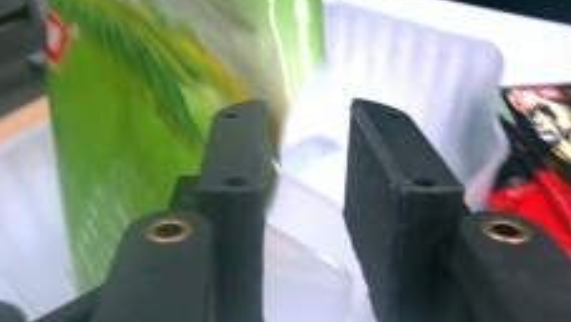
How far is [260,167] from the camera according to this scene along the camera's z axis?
0.291 feet

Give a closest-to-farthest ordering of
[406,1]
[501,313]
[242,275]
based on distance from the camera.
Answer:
[501,313], [242,275], [406,1]

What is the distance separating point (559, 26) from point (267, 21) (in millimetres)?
441

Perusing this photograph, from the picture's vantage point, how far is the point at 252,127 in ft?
0.34

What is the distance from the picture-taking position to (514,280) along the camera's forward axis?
0.07 meters

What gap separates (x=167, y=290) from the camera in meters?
0.06

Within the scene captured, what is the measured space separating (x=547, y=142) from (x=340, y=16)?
0.14 meters

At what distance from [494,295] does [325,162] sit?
0.29 metres

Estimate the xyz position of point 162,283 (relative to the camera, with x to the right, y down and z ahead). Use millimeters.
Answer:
(-15, 15, 64)

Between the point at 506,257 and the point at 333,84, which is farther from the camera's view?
the point at 333,84

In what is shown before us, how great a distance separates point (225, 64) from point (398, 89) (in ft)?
0.63

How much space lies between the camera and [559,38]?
469mm

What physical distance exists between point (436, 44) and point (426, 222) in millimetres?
227

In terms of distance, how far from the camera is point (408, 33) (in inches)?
11.64

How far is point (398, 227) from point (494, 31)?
1.498 feet

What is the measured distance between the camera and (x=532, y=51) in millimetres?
456

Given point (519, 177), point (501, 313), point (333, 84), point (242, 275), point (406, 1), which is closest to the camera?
point (501, 313)

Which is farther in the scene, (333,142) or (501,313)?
(333,142)

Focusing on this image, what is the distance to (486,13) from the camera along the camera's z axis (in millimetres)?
517

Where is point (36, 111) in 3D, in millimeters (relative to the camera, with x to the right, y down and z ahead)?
(-206, -40, 445)

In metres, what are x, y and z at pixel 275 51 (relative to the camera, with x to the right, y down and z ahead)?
(-0.003, -0.027, 0.135)

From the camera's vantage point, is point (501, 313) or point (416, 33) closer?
point (501, 313)

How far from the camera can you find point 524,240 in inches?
2.91
